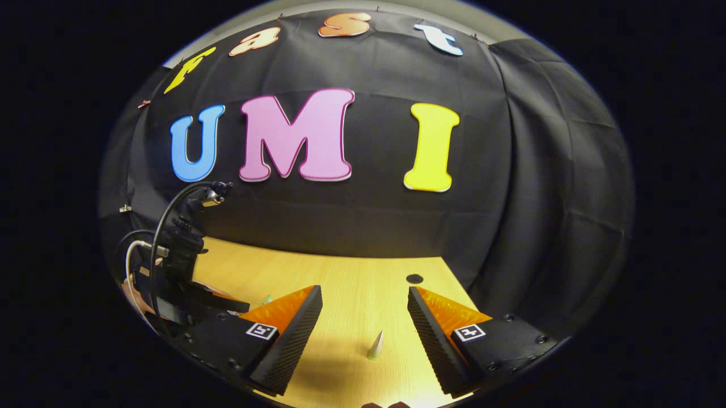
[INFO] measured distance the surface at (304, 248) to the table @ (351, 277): 21.8 centimetres
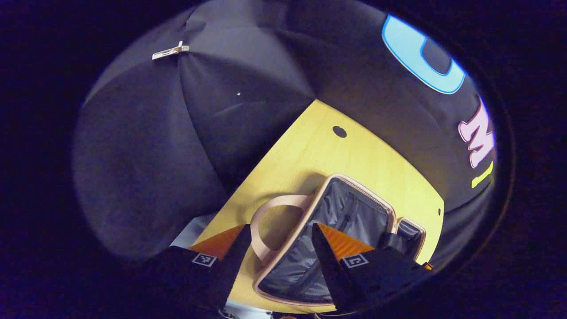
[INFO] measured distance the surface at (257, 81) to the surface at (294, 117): 25.0 centimetres
